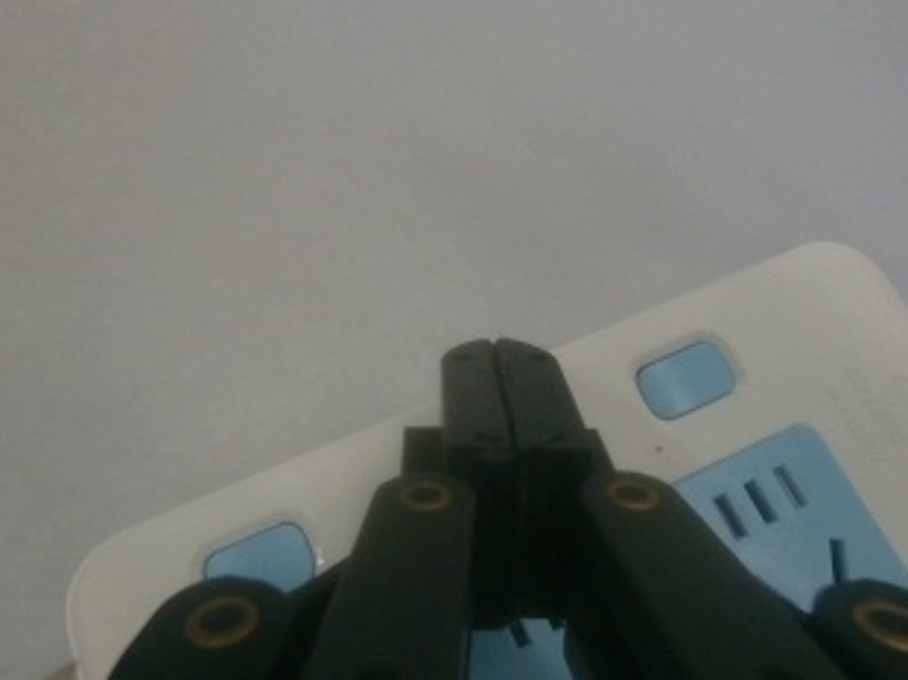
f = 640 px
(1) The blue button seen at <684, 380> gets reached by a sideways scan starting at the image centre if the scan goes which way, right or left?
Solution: Right
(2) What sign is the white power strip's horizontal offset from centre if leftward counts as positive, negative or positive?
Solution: Negative
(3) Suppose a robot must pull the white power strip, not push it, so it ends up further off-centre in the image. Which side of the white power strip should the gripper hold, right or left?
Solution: Right
